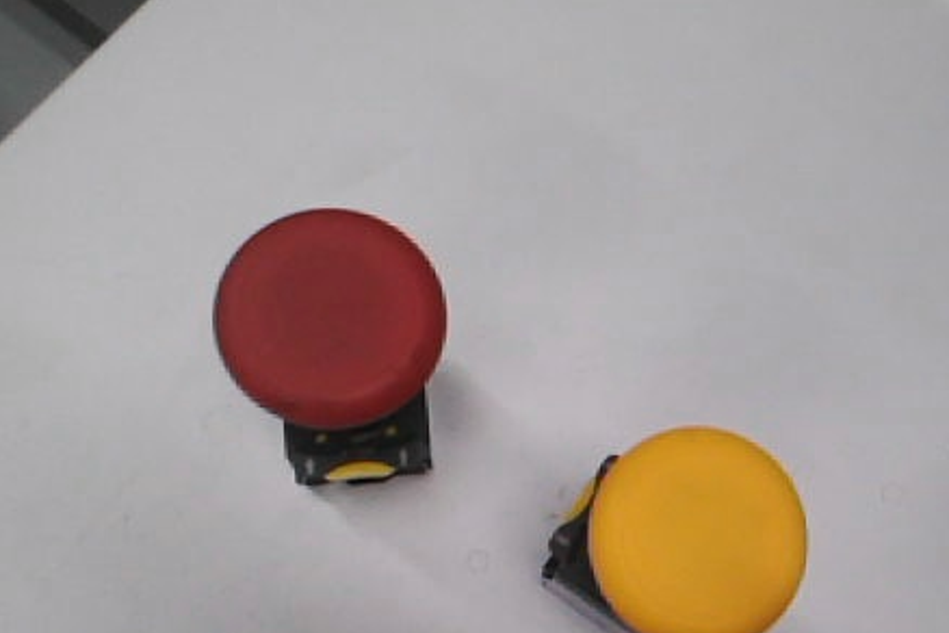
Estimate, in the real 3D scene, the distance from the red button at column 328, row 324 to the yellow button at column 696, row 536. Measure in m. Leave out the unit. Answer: 0.072
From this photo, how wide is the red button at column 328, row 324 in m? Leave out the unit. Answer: 0.038
